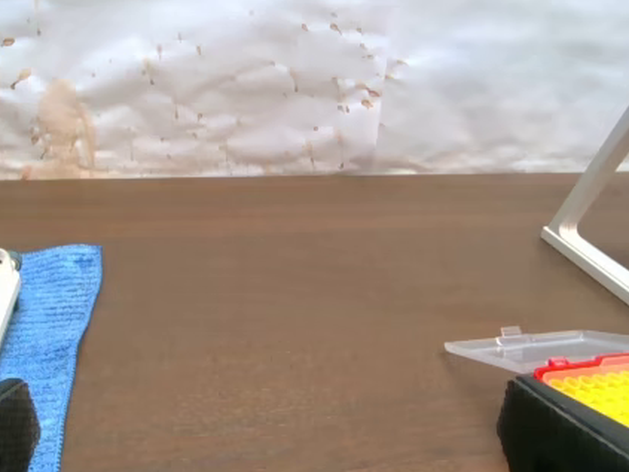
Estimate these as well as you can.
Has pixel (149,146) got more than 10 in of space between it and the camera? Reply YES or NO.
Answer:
YES.
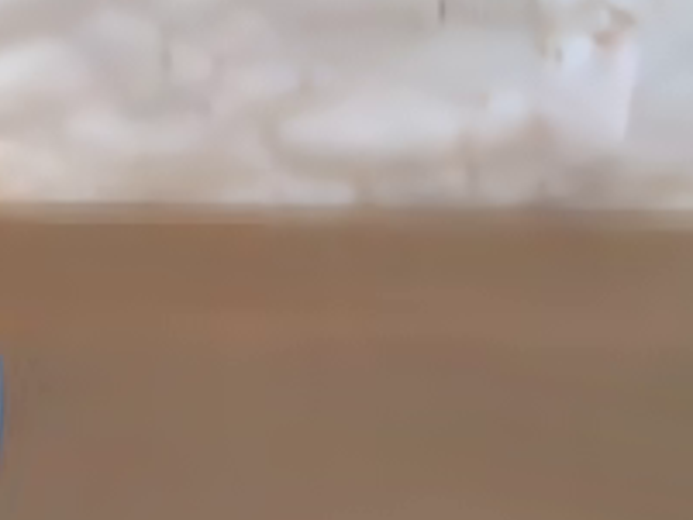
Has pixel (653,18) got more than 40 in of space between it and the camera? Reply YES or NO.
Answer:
NO.
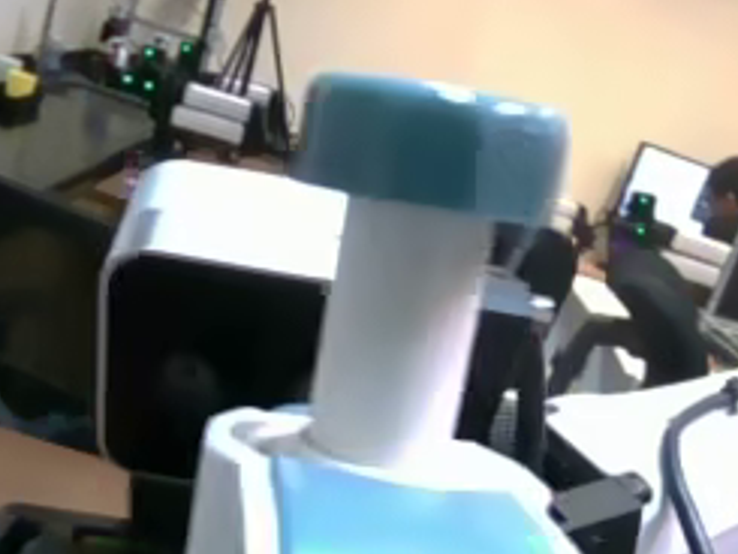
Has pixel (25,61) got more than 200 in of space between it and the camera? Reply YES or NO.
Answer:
NO.
